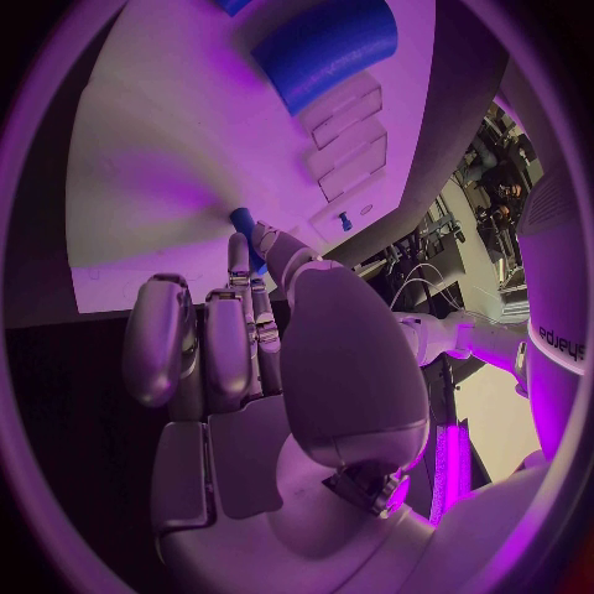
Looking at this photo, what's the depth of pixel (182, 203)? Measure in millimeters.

102 millimetres

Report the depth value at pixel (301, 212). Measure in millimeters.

185 millimetres

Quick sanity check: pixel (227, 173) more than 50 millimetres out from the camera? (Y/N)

Y

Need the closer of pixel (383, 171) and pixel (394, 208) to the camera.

pixel (383, 171)

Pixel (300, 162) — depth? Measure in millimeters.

121 millimetres

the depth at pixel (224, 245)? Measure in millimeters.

174 millimetres

